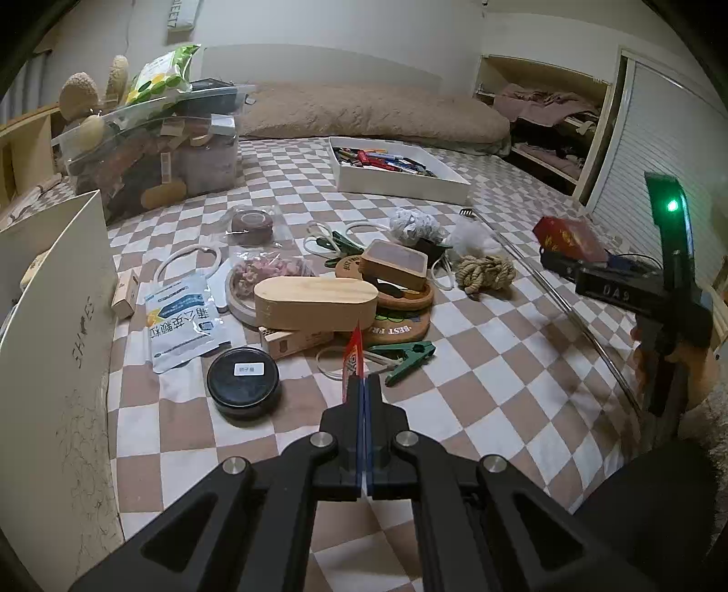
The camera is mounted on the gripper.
Q: I need the carton @ <568, 234> at the wooden oval box @ <315, 303>. Do I move it left or right in the picture?
A: Left
Q: Tell me whether the carton @ <568, 234> is left or right of the white tray @ <400, 185> in the image.
A: Right
Q: If someone slid the white tray @ <400, 185> over to the wooden oval box @ <315, 303>, would it travel up or down in the frame?
A: Down
